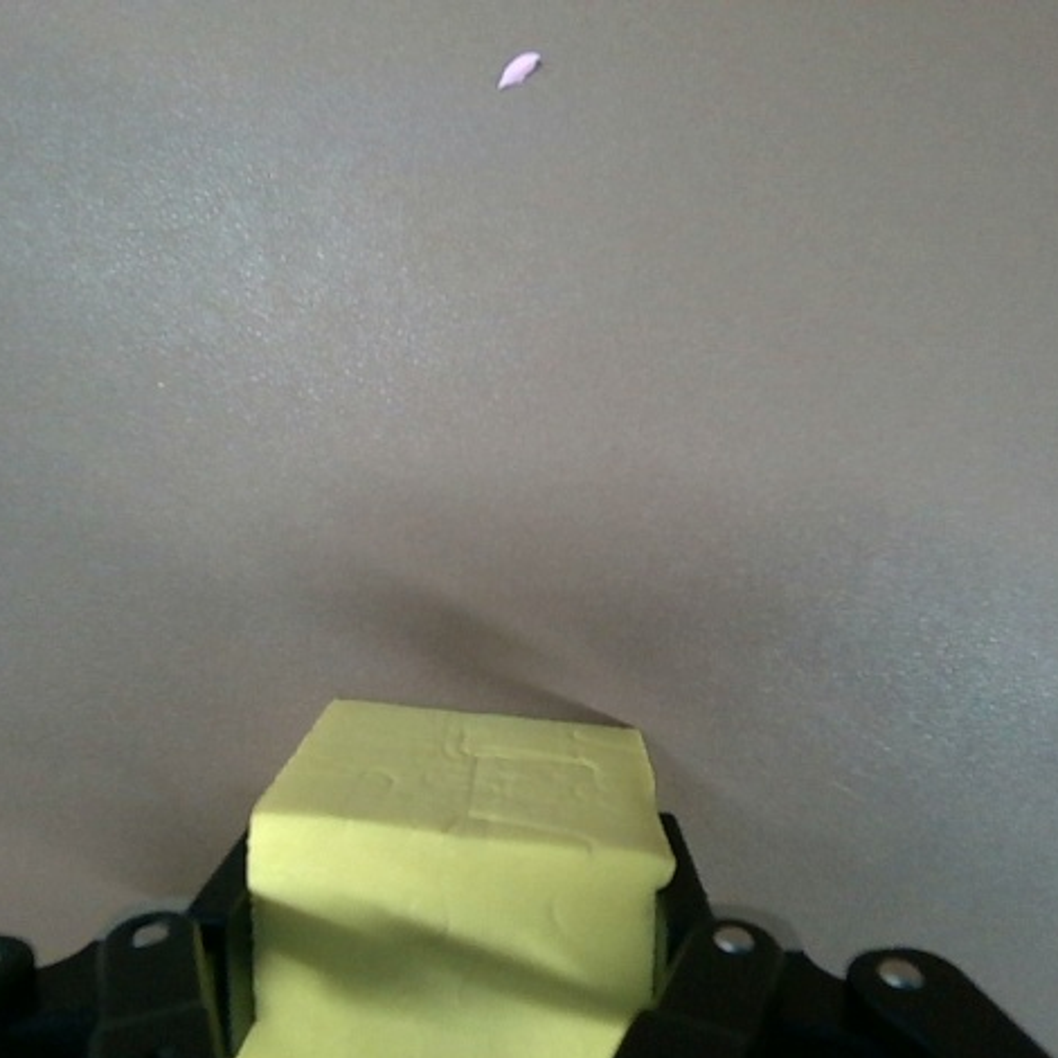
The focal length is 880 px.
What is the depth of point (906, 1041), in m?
0.096
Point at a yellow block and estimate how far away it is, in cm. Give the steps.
Position in the image: (460, 867)
Endpoints: (250, 887), (652, 916)
Size in pixels = sqrt((652 - 250)**2 + (916 - 887)**2) = 403 px
Actual size ~ 5.8 cm
Distance = focal length * actual size / size in pixels = 880 * 5.8 / 403 = 12.7 cm
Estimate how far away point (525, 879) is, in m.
0.125
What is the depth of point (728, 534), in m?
0.180
